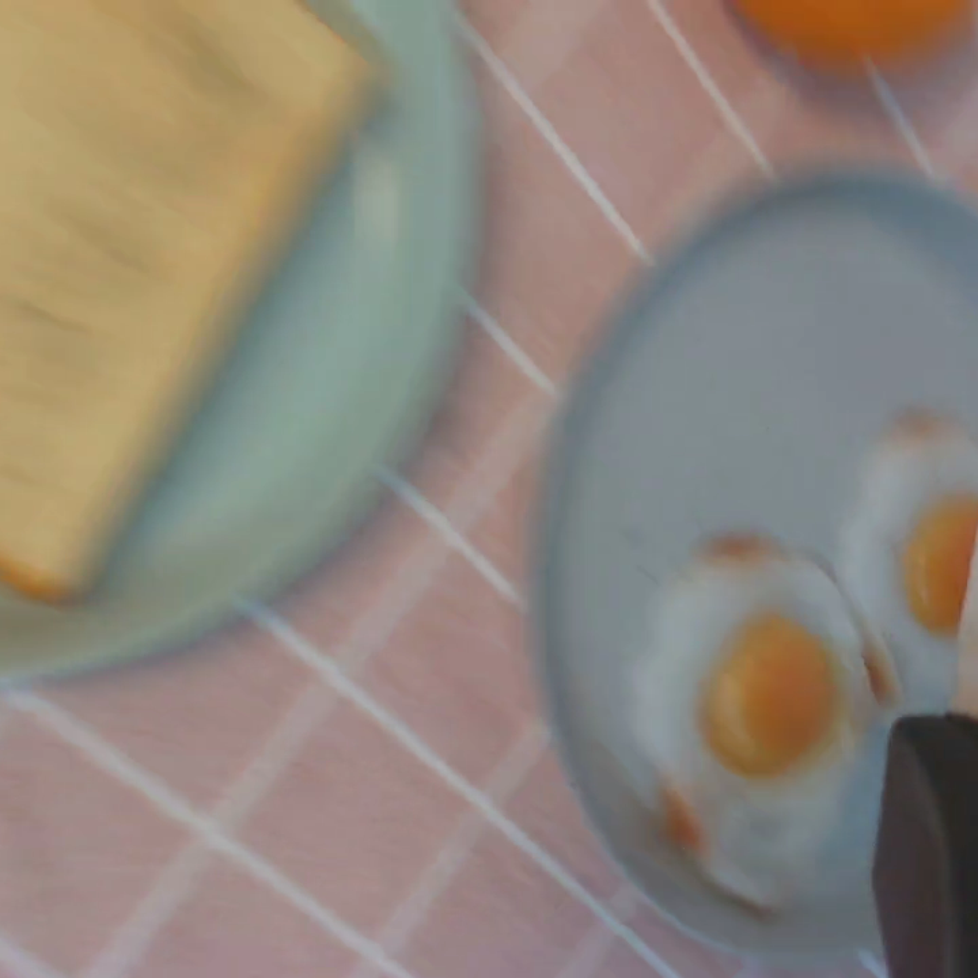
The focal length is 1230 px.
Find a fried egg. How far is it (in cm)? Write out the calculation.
Position in the image: (764, 674)
Edge pixels: (682, 848), (817, 564)
Apparent size = √((817 − 682)² + (848 − 564)²) = 314 px
Physical size ≈ 8.0 cm
Depth = focal length × physical size ÷ apparent size = 1230 × 8.0 ÷ 314 = 31.3 cm
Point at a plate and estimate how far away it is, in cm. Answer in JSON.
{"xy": [848, 307], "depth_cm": 31.8}
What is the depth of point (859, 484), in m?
0.33
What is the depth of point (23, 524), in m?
0.20
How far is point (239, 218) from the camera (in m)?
0.19
